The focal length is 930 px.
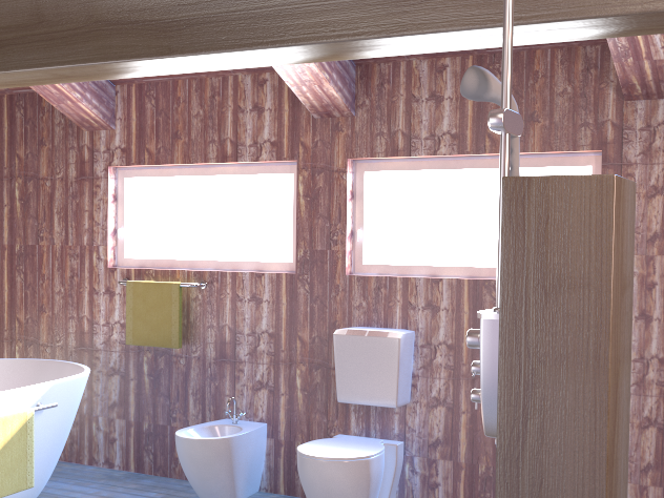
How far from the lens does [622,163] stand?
4045mm

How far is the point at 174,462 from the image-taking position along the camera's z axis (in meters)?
5.18

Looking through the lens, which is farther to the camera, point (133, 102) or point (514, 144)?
point (133, 102)

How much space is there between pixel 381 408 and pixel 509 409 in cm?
249

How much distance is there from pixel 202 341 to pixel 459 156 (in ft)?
5.74

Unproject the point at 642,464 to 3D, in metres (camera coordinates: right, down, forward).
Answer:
(1.35, 0.94, 3.99)

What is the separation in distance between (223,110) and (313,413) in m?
1.68

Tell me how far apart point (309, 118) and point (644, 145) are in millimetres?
1668

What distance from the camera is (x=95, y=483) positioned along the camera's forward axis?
16.5ft

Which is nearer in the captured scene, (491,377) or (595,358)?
(595,358)

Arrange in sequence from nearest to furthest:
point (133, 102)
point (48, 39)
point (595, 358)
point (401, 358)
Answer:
point (595, 358)
point (48, 39)
point (401, 358)
point (133, 102)

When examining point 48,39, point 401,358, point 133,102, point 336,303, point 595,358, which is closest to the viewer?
point 595,358

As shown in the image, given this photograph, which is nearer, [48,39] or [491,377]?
[491,377]

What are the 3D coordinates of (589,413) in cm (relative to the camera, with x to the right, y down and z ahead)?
(57, 37, 205)

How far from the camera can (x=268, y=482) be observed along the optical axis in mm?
4894

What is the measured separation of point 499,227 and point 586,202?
0.88ft

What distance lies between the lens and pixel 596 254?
204 cm

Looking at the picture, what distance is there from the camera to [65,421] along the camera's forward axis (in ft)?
15.0

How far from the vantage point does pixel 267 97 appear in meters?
4.90

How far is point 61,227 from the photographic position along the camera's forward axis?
558 cm

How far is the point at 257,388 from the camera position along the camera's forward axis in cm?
493

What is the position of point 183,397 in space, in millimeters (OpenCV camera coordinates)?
(-824, 825, 5155)

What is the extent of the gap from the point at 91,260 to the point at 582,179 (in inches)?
155
